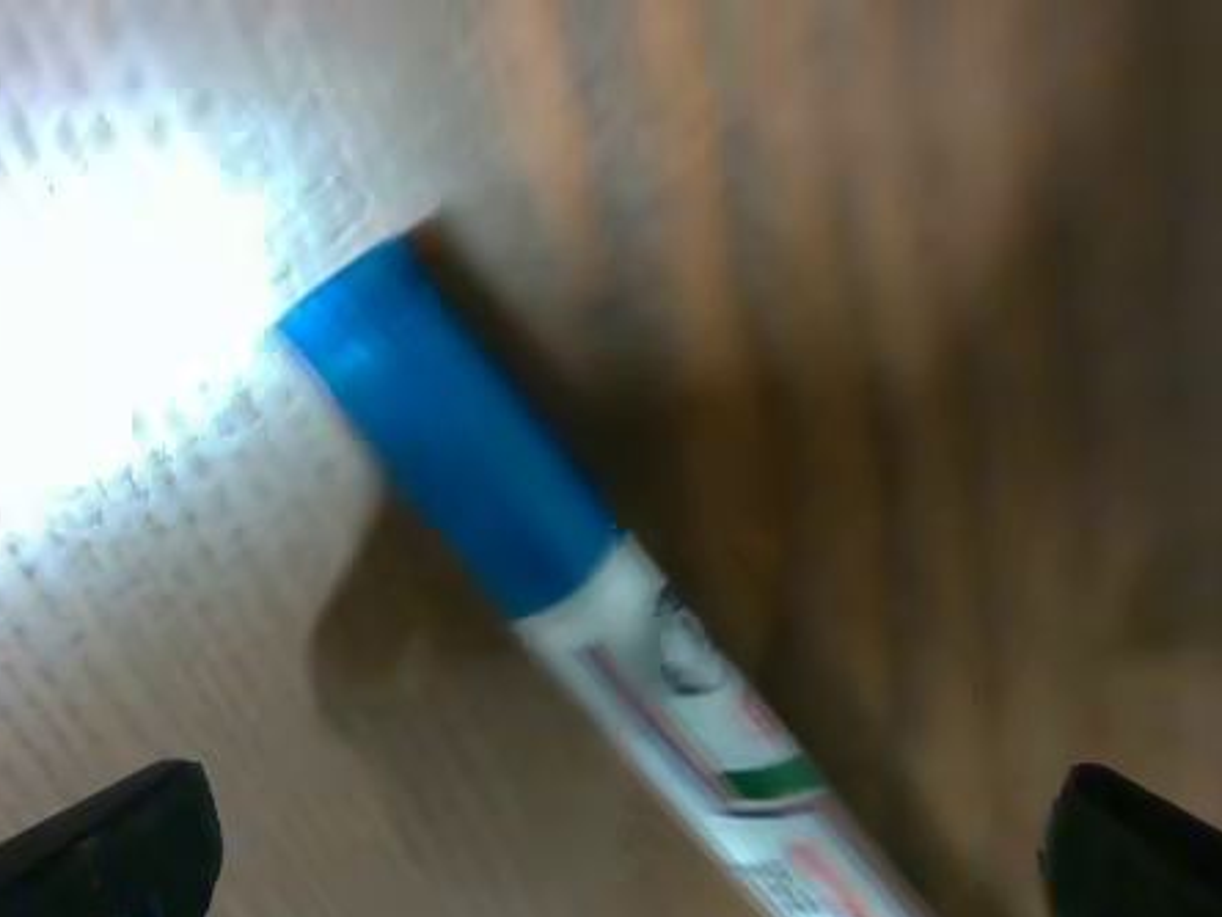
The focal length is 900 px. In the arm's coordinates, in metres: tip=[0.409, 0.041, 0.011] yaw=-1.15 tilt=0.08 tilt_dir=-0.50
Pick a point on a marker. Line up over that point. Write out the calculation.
Marker: at (562, 623)
Spot straight below the gripper: (608, 750)
Gap right in the picture ≈ -0.005 m
Gap up in the picture ≈ 0.019 m
Picture right, in the arm's axes = (cos(yaw), sin(yaw)) = (cos(-1.15), sin(-1.15)) = (0.408, -0.913)
Picture up, in the arm's axes = (-sin(yaw), cos(yaw)) = (0.913, 0.408)
Move = gap right × picture right + gap up × picture up = -0.005 × (0.408, -0.913) + 0.019 × (0.913, 0.408) = (0.015, 0.012) m
Target = tip + move = (0.409, 0.041) + (0.015, 0.012) = (0.424, 0.053) m
Length of the move = √(0.015² + 0.012²) = 0.019 m
Lined up to begin with (within 0.02 m)? 0.019 < 0.02, so yes
